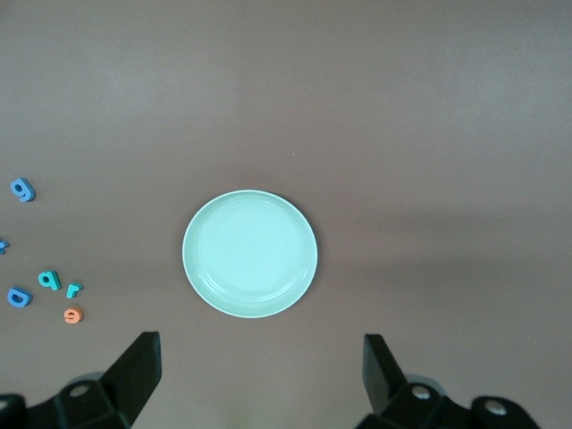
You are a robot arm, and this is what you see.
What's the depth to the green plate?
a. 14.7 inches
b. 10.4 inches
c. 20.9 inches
c. 20.9 inches
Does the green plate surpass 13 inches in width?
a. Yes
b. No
b. No
